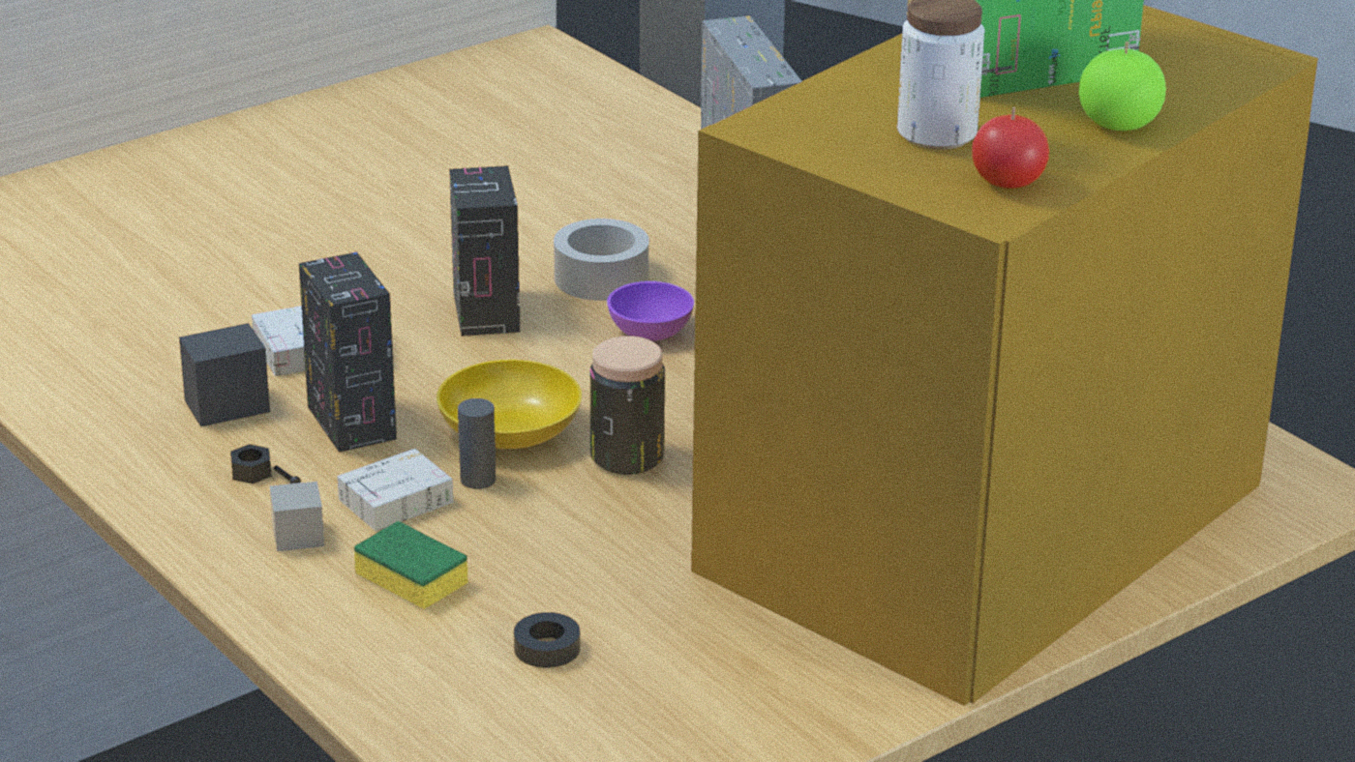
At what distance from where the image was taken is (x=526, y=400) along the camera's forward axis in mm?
2883

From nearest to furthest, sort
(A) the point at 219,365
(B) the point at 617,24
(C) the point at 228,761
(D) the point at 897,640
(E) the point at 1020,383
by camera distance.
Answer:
(E) the point at 1020,383, (D) the point at 897,640, (A) the point at 219,365, (C) the point at 228,761, (B) the point at 617,24

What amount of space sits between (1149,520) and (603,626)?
20.35 inches

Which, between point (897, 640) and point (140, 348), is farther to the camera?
point (140, 348)

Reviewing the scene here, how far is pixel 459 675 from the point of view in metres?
2.483

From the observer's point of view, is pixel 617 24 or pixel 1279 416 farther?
pixel 617 24

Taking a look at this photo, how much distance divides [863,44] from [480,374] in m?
3.190

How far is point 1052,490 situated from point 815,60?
3.516 meters

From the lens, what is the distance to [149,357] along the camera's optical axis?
2.970 metres

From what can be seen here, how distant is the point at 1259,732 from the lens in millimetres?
3872

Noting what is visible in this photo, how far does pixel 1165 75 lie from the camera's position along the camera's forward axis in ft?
8.249

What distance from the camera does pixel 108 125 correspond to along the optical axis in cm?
340.6

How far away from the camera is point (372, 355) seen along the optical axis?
2.769m

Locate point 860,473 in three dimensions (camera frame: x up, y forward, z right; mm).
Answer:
(-80, 2427, 159)

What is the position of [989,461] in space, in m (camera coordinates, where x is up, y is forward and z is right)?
(-0.067, 2.332, 0.260)

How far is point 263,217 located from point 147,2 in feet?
1.071

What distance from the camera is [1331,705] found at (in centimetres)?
392.8
